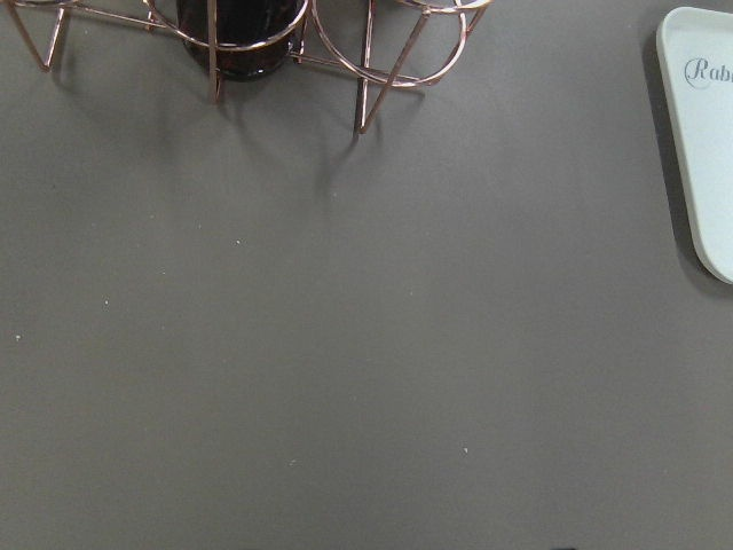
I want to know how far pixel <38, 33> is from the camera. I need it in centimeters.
29.4 centimeters.

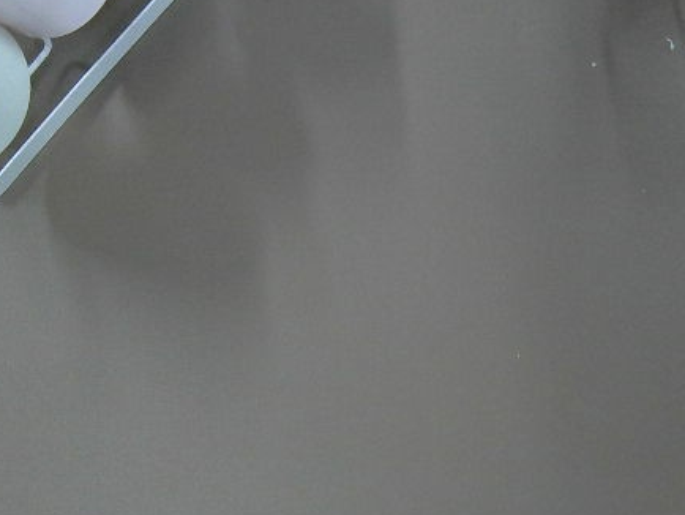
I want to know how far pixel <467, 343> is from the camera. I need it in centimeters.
39.3 centimeters.

